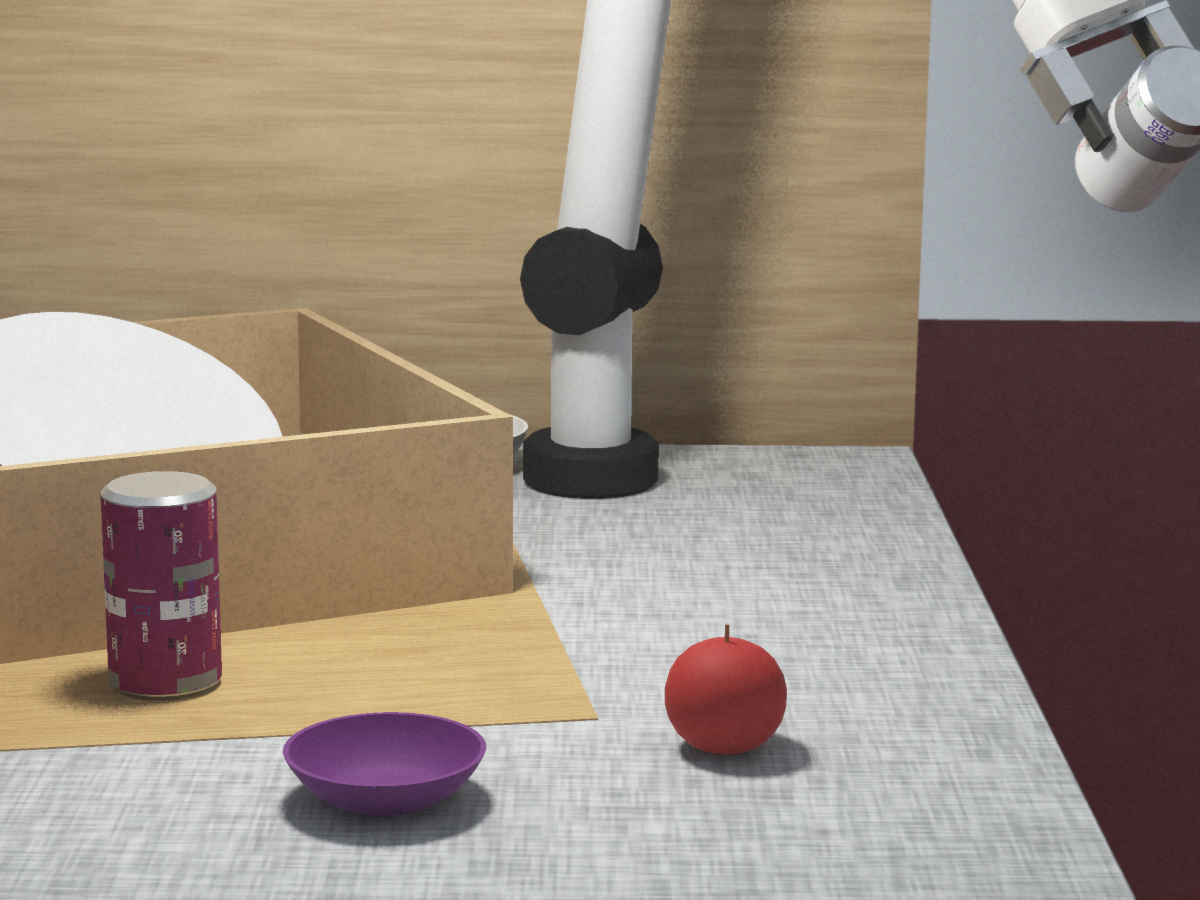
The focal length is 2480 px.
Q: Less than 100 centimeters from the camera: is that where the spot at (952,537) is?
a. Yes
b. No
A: b
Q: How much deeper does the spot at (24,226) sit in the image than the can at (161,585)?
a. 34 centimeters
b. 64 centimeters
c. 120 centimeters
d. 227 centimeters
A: b
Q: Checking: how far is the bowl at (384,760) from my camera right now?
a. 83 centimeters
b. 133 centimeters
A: b
